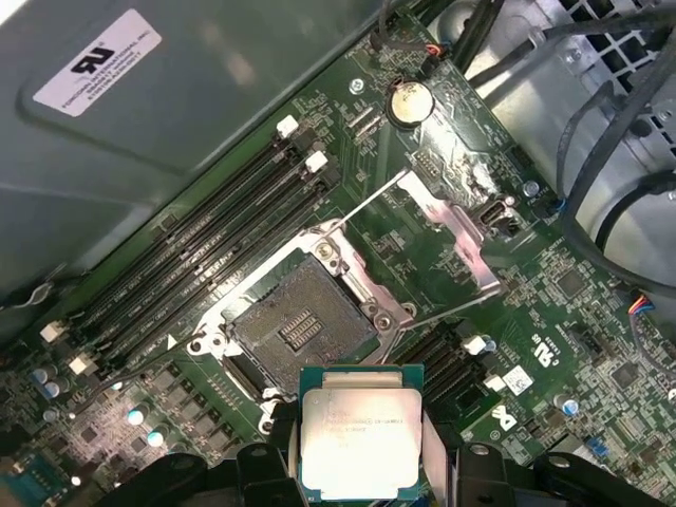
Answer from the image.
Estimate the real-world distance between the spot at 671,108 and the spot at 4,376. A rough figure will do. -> Close to 31 cm.
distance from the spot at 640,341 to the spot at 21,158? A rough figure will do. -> It's about 26 cm.
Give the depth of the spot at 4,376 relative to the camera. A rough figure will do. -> About 22 cm.
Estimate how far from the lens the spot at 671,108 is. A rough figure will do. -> It's 13 cm away.
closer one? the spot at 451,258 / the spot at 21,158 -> Pretty sure it's the spot at 21,158.
